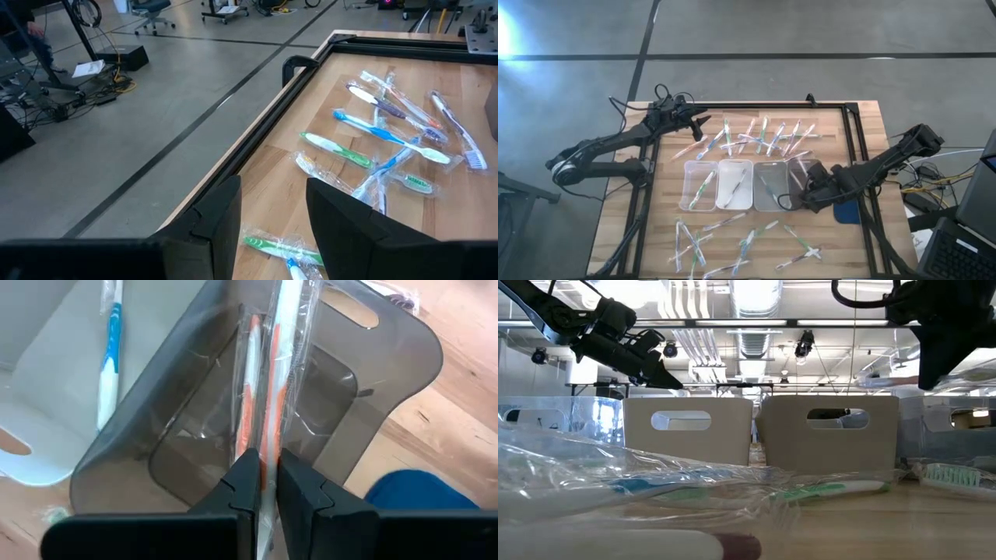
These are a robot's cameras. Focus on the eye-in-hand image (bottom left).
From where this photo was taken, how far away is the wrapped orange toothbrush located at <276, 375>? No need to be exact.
The camera is 101 millimeters from the wrapped orange toothbrush located at <276, 375>.
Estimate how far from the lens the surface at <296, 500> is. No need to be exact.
About 77 millimeters from the camera.
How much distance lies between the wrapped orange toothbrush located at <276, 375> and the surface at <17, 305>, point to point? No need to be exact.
Just about 221 millimeters.
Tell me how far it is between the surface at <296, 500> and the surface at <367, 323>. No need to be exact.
Estimated: 204 millimeters.
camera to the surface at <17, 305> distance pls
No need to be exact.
It's 194 millimeters away.
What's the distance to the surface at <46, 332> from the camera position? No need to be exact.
About 221 millimeters from the camera.
